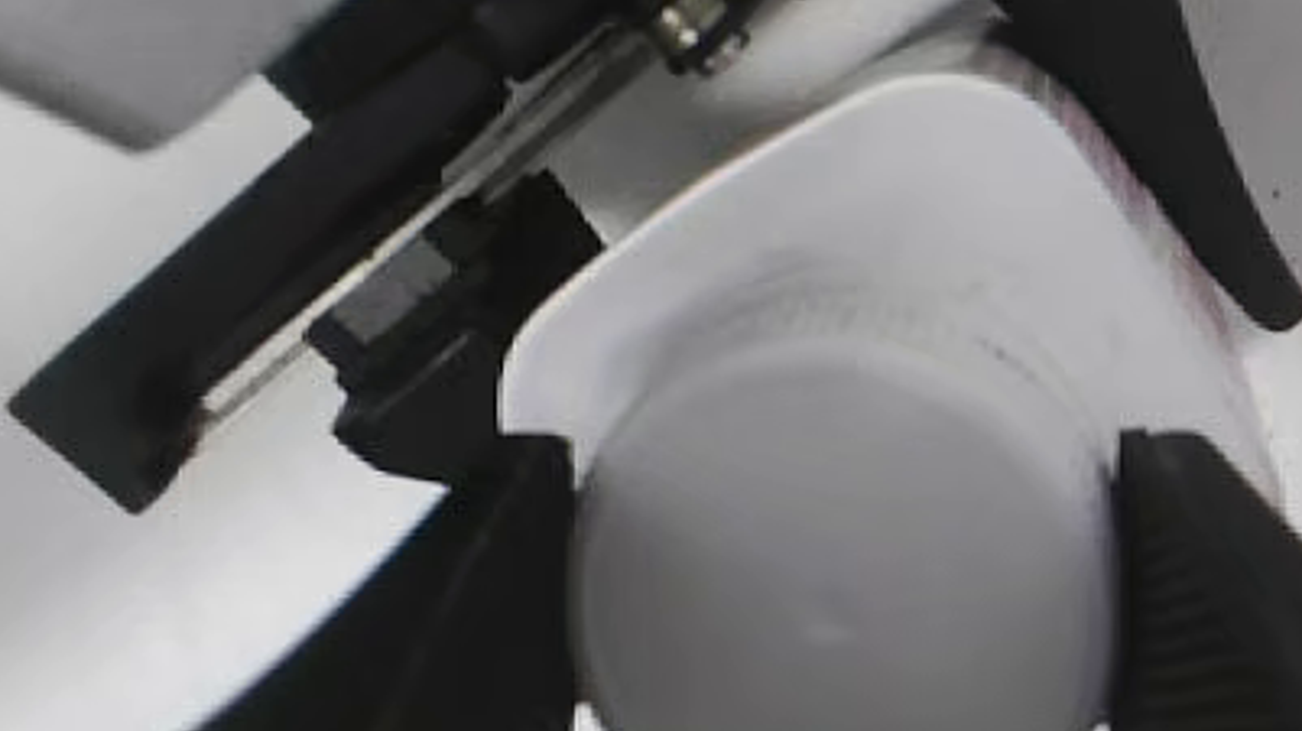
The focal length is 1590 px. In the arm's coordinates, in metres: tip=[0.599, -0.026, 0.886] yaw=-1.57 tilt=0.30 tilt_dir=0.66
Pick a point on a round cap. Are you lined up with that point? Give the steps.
Round cap: pixel (832, 609)
Where the gripper would land: (849, 556)
Error right in the picture: about 0.002 m
Error up in the picture: about 0.003 m
Picture right, in the arm's axes = (cos(yaw), sin(yaw)) = (cos(-1.57), sin(-1.57)) = (0.001, -1.000)
Picture up, in the arm's axes = (-sin(yaw), cos(yaw)) = (1.000, 0.001)
Move = error right * picture right + error up * picture up = 0.002 * (0.001, -1.000) + 0.003 * (1.000, 0.001) = (0.003, -0.002) m
New position = tip + move = (0.599, -0.026) + (0.003, -0.002) = (0.602, -0.028) m
Distance to move = sqrt(0.003^2 + (-0.002)^2) = 0.004 m
Lined up (within 0.02 m)? 0.004 < 0.02, so yes
